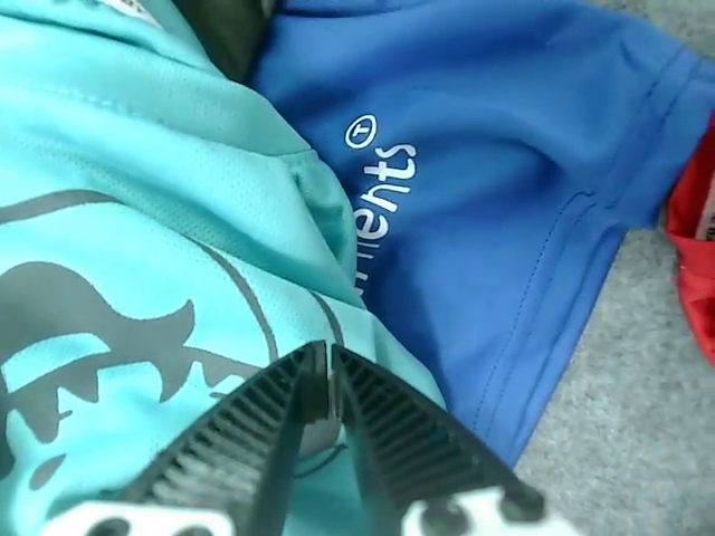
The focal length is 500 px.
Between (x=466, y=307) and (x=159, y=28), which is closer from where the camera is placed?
(x=159, y=28)

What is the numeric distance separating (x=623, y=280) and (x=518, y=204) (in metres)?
0.050

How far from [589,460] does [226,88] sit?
186mm

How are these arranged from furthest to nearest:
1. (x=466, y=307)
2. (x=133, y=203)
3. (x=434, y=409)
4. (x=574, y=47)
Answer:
(x=466, y=307), (x=574, y=47), (x=133, y=203), (x=434, y=409)

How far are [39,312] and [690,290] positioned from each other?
0.659 ft

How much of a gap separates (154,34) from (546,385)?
0.172m

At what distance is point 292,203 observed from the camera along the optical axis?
132mm

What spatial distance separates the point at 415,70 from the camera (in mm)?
162

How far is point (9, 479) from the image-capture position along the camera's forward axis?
125 mm

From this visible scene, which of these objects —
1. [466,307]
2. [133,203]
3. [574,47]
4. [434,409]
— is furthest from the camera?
[466,307]

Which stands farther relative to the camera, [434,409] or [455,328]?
[455,328]

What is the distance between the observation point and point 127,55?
12.4 centimetres

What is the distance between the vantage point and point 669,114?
0.449 feet

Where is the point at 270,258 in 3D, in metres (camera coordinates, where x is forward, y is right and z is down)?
(0.135, -0.023, -0.003)

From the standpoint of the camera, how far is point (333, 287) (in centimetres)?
14.8

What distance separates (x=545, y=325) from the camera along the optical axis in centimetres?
18.3

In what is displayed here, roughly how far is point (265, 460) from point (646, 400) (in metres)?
0.162

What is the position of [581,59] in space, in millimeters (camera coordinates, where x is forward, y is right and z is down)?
(150, 67, -62)

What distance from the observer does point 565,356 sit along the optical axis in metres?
0.187

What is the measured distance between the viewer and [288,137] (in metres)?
0.150

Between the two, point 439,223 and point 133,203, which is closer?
point 133,203

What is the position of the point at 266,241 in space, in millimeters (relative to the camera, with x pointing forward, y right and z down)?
(133, -24, -7)

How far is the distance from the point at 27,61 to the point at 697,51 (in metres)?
0.192
